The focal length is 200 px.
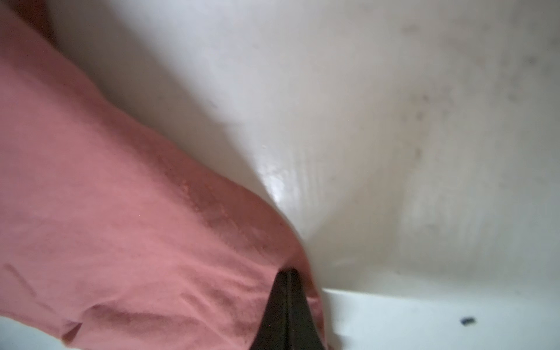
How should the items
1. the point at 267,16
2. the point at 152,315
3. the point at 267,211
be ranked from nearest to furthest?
1. the point at 267,16
2. the point at 267,211
3. the point at 152,315

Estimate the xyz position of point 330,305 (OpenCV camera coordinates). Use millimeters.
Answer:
(23, 62, 97)

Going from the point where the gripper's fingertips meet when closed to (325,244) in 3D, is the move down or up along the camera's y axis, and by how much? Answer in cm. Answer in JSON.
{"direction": "up", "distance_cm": 2.2}

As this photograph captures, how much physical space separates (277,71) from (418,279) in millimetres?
94

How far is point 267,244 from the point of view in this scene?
3.38 inches

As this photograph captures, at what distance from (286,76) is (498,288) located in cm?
11.0

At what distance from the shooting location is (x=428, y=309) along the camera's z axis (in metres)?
0.087

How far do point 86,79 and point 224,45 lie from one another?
0.049 metres

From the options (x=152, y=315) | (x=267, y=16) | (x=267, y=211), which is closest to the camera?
(x=267, y=16)

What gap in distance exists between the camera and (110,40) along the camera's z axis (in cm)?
6.4

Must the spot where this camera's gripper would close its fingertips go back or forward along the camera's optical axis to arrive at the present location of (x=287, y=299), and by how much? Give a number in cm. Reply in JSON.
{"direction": "back", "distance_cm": 2.0}

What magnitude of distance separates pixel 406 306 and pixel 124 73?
0.466 feet

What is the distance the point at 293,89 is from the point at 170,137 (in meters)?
0.049

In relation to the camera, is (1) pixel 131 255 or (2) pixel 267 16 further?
(1) pixel 131 255

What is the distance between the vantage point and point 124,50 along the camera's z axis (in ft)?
0.212

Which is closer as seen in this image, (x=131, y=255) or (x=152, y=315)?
(x=131, y=255)

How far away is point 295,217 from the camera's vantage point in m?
0.082

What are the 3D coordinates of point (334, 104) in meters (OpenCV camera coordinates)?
(0.017, -0.020, 0.062)

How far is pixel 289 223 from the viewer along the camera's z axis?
3.29 inches

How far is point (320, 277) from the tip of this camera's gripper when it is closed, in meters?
0.018

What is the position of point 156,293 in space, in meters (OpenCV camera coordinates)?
(-0.069, 0.062, 0.106)

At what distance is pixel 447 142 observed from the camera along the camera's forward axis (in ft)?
0.199

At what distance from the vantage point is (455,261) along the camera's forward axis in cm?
7.6

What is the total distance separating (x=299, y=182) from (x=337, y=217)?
21mm

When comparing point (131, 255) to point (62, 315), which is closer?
point (131, 255)

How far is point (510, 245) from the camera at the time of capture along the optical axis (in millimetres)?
69

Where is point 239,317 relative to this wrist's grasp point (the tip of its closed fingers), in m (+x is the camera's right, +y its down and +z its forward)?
(-0.024, 0.021, 0.009)
